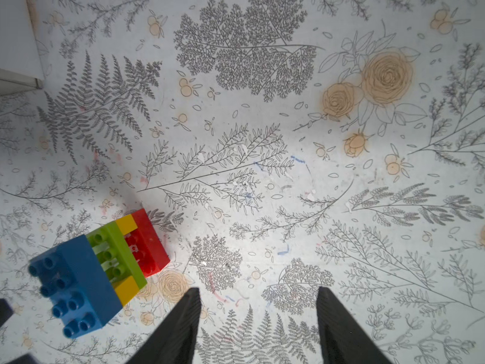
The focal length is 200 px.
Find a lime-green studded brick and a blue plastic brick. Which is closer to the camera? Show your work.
Lime-green studded brick: pixel (106, 239), depth ≈ 17.3 cm
Blue plastic brick: pixel (77, 287), depth ≈ 14.3 cm
Comparison: 14.3 < 17.3
Closer: blue plastic brick
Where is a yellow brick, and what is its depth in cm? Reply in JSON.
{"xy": [126, 287], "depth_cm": 17.1}
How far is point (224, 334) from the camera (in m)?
0.234
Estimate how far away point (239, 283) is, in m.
0.221
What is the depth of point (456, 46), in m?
0.161
